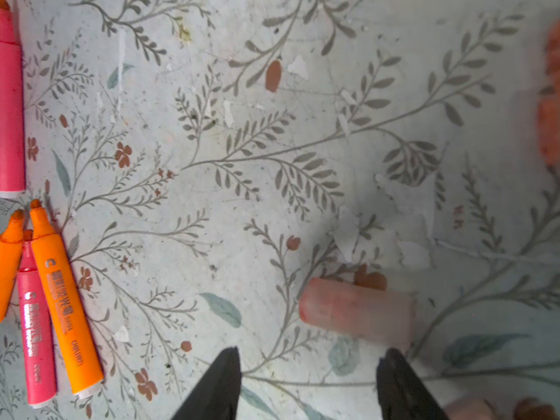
If the camera faces along -z, as in OpenGL, which would have the larger z coordinate, the translucent pinkish pen cap at 358,311 or the pink pen at 33,302? Answer: the translucent pinkish pen cap
If this photo were flipped top-to-bottom, on which side would the pink pen at 33,302 appear, right or left? Answer: left
Which side of the translucent pinkish pen cap at 358,311 is the inner side, facing the orange pen at 48,245, in the image, left or right? Answer: left
If the picture were rotated 90 degrees to the right, would the orange pen at 48,245 sit above or below the translucent pinkish pen cap at 358,311? Answer: above
